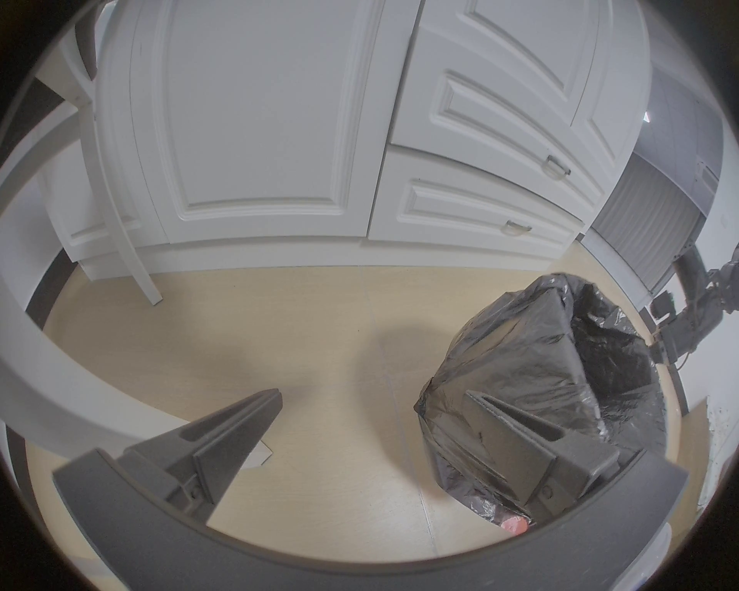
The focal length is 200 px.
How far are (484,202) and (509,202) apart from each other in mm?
75

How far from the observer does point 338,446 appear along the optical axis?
22.4 centimetres

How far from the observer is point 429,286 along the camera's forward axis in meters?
0.462

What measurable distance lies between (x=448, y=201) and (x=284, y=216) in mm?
310

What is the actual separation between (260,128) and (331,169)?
0.403 feet

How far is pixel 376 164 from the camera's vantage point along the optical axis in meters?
0.282

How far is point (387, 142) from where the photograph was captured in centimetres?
25.8

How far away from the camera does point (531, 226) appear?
1.466 ft

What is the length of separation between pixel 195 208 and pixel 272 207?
14.3 centimetres

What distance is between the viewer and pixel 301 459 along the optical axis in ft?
0.666

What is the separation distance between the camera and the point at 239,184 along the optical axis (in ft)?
0.836

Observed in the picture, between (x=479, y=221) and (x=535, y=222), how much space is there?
211 millimetres

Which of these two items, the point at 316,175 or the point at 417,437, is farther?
the point at 316,175

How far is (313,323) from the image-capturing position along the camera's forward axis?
34.1 centimetres

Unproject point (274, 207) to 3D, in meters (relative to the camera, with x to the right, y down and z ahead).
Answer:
(-0.161, -0.152, 0.302)

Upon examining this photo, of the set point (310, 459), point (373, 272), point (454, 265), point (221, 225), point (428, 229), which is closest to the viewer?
point (310, 459)

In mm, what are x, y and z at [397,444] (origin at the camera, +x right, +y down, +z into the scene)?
(40, 206, 236)

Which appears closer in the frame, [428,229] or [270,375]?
[270,375]

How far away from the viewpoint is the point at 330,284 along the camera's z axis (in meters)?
0.408

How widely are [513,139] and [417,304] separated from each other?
38.4cm

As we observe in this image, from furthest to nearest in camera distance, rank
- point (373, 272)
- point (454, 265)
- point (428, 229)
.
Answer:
point (454, 265), point (373, 272), point (428, 229)

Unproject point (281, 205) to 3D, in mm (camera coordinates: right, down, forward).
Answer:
(-149, -155, 304)

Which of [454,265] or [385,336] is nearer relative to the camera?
[385,336]
